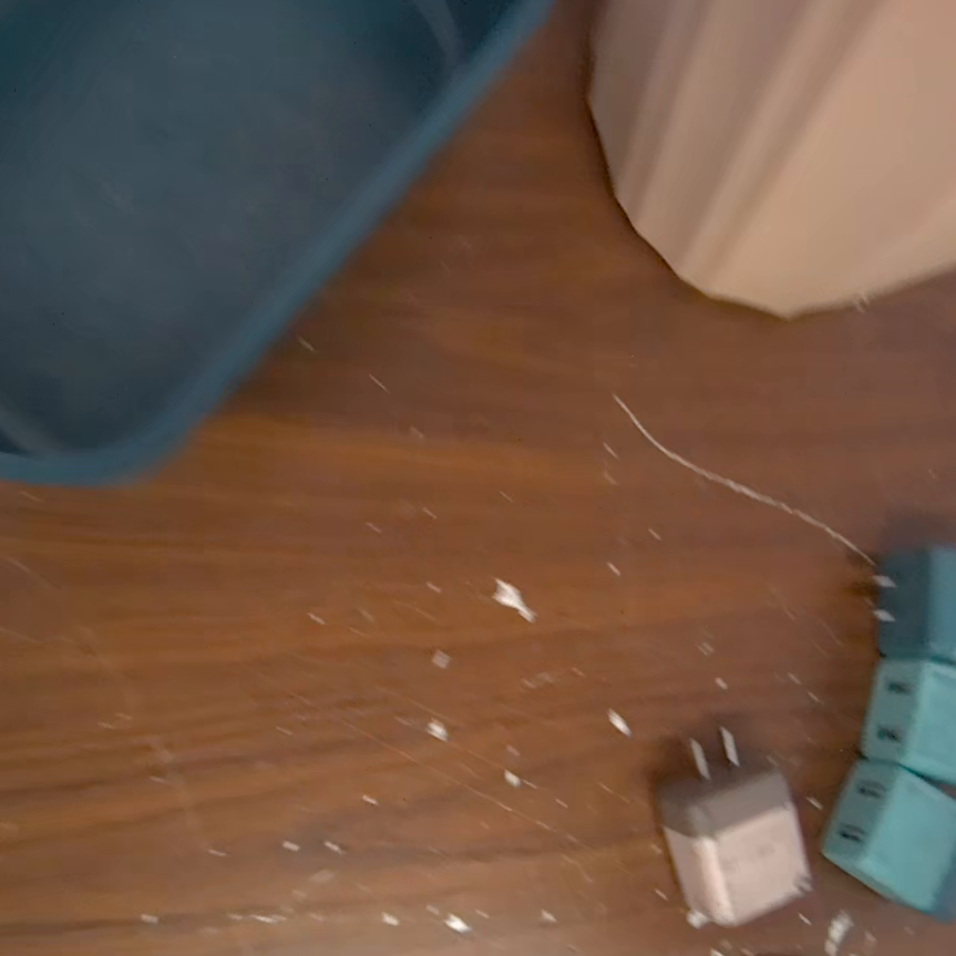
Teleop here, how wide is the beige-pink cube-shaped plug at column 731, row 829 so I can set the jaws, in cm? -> 4.7cm
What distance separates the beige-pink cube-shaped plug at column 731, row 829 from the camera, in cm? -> 26.6cm
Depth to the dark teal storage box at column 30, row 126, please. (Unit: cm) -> 25.3cm
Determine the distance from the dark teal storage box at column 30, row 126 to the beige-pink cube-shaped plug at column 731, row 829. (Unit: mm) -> 334mm
